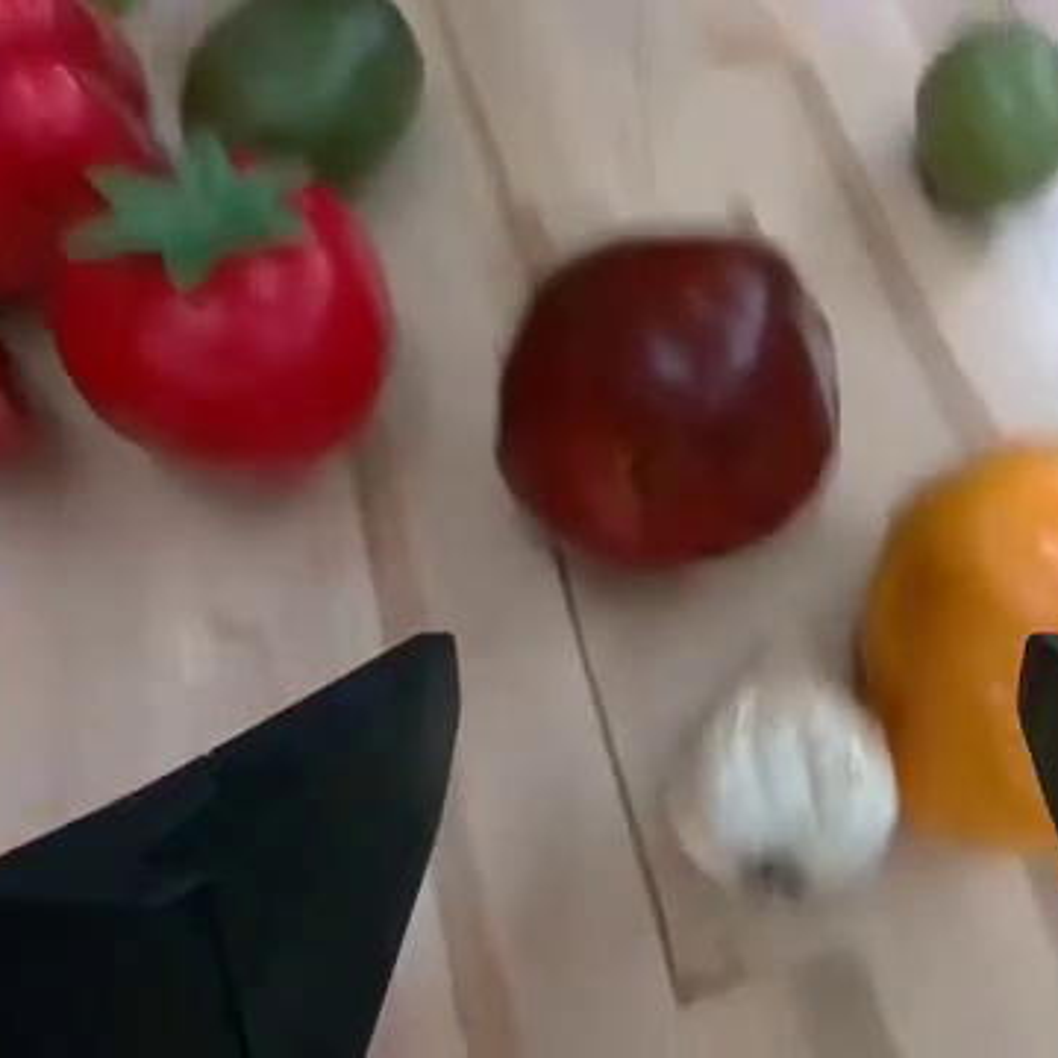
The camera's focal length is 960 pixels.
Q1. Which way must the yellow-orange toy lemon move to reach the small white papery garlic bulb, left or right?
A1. left

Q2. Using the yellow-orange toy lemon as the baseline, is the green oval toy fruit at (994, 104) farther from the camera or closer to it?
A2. farther

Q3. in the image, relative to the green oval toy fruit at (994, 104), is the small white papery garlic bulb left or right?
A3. left

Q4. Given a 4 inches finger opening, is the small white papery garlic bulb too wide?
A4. no

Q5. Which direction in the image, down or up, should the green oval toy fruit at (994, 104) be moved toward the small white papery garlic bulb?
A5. down

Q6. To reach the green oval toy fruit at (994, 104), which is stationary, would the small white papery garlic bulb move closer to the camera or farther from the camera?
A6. farther

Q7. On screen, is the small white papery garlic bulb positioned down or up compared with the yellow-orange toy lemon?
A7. down

